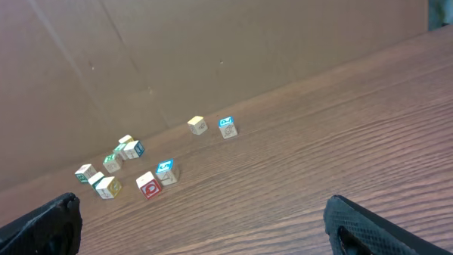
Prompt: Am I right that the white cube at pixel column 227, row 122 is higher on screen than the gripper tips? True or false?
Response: True.

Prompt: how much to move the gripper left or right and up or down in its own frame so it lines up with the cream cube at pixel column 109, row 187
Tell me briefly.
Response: It's 19.0 cm left and 24.0 cm down.

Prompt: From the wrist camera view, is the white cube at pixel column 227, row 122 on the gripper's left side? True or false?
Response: False

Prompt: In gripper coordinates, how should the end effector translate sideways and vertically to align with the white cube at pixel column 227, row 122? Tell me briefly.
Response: The gripper should go 3.4 cm right and 13.9 cm down.

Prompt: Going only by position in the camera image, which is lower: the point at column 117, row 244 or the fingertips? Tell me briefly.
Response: In the camera image, the point at column 117, row 244 appears lower than the fingertips.

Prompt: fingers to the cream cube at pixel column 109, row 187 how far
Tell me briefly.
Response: Around 42.4 cm, I'd say.

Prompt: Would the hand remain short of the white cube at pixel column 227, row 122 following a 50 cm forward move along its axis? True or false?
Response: False

